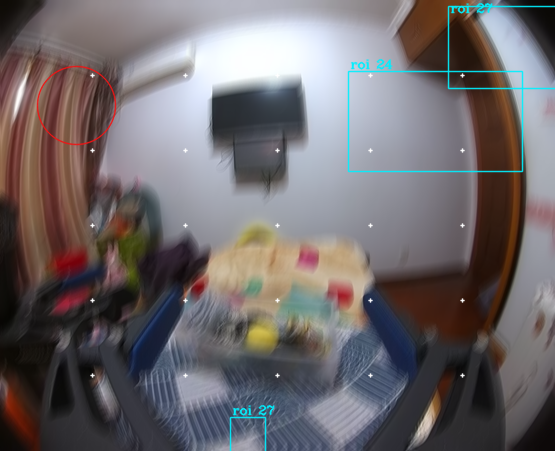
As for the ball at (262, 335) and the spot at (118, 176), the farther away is the spot at (118, 176).
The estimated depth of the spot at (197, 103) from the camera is 5.0 feet.
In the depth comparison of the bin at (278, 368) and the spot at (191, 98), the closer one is the bin at (278, 368).
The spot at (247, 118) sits 4.8 feet from the camera.
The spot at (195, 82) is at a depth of 4.9 feet.
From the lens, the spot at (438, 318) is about 3.5 feet away.
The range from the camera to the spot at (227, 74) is 4.8 feet.
